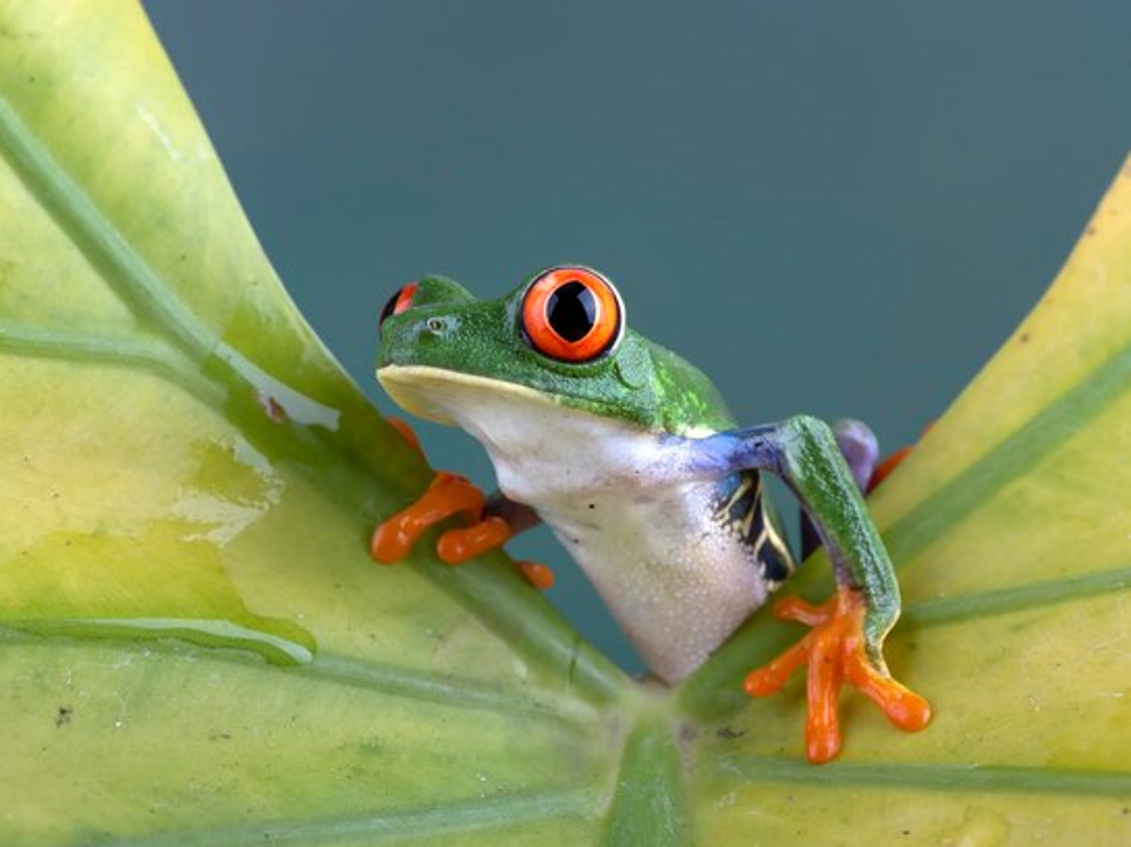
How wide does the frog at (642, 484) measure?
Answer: ~1.9 cm.
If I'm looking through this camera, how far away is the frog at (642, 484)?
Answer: ~17.0 cm.
